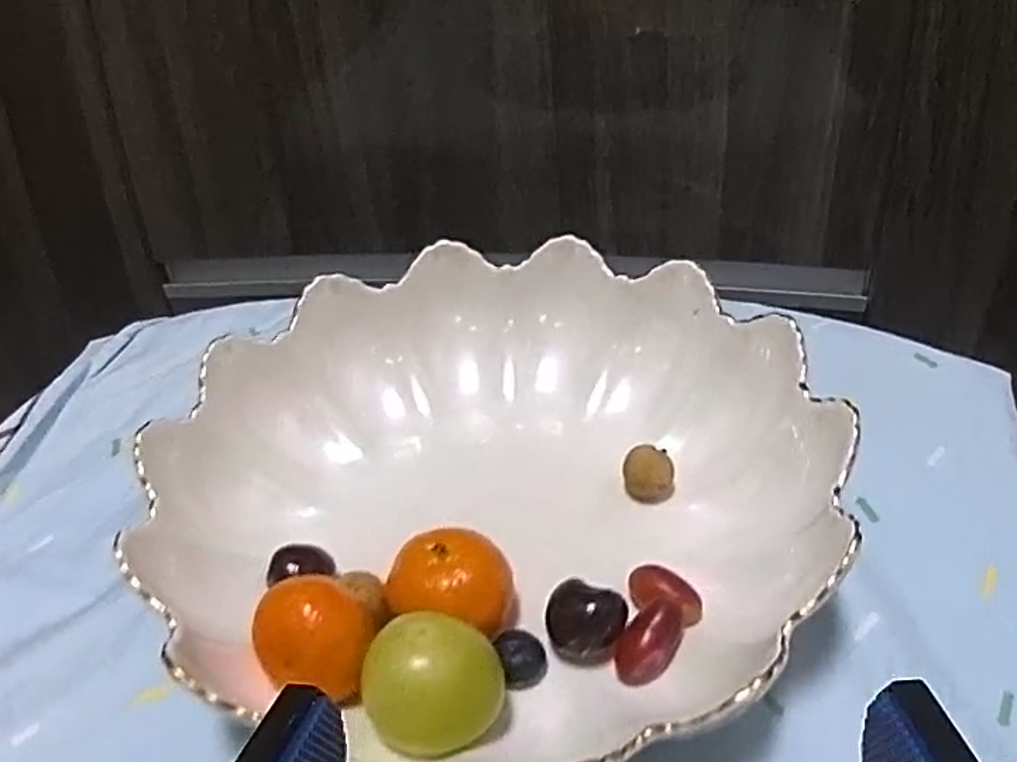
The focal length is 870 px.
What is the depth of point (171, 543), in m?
0.31
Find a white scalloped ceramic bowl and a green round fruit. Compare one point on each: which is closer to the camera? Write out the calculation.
White scalloped ceramic bowl: pixel (467, 391), depth ~ 42.3 cm
Green round fruit: pixel (429, 672), depth ~ 26.8 cm
Depths: 26.8 < 42.3
Answer: green round fruit
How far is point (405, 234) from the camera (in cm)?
64.2
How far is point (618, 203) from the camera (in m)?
0.61
